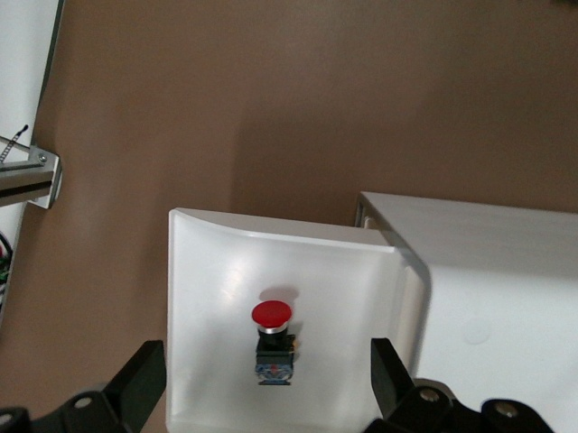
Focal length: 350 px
the red button width, estimated (cm):
4
the red button z-depth (cm):
33
